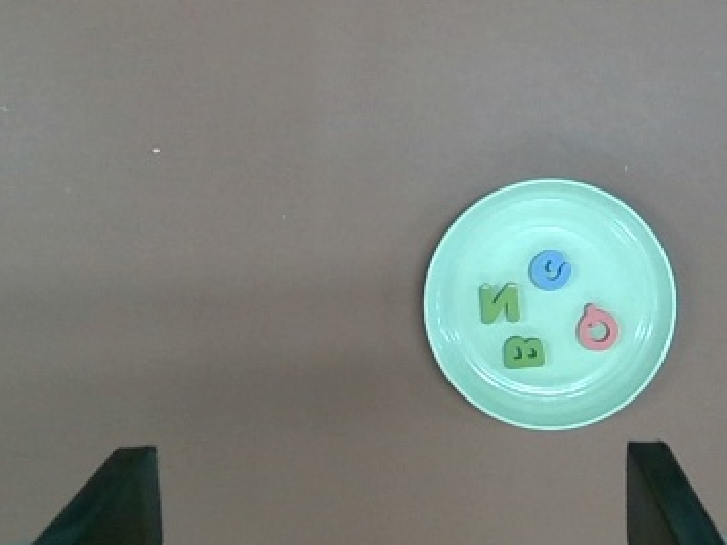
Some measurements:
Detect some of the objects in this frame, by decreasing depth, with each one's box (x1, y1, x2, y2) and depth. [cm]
green plate: [424, 180, 676, 430]; 64.6 cm
blue letter: [528, 250, 571, 291]; 64.5 cm
green letter: [479, 283, 520, 324]; 64.4 cm
green letter: [504, 336, 545, 369]; 64.3 cm

